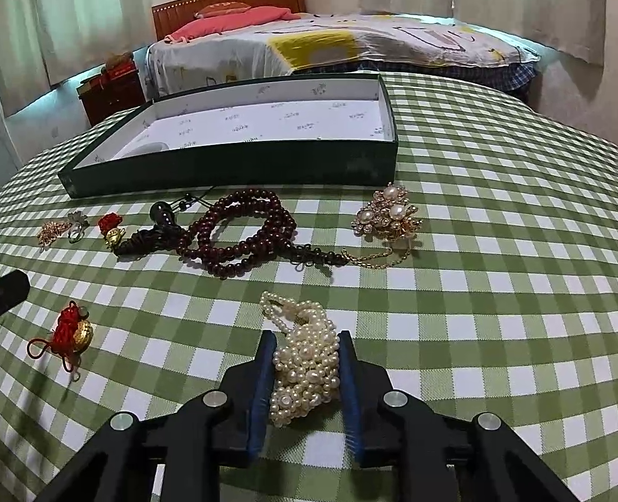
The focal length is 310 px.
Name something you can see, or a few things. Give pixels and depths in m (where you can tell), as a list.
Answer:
- red cord charm (68, 336)
- green box (232, 172): 0.221 m
- pearl bracelet (303, 357)
- pearl brooch (386, 219): 0.167 m
- checked tablecloth (507, 292): 0.139 m

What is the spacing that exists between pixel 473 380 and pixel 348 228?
4.36 inches

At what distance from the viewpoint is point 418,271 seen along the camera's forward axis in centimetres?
15.6

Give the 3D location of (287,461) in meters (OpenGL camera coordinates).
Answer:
(-0.008, -0.078, -0.095)

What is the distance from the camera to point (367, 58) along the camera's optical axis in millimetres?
648

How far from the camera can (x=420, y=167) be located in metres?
0.230

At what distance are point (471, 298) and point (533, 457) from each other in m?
0.102

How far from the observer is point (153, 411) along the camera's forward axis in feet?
0.362

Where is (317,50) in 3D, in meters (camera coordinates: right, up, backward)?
(0.020, 0.448, -0.588)

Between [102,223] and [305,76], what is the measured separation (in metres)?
0.289

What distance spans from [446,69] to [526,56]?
749 millimetres

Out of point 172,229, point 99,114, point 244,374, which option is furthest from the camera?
point 99,114

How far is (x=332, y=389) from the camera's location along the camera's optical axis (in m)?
0.106

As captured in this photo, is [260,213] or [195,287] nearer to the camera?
[195,287]

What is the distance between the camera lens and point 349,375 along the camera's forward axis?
0.286 ft

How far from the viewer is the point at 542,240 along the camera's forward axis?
16.3 cm

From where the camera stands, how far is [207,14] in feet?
5.580

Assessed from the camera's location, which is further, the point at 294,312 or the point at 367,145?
the point at 367,145
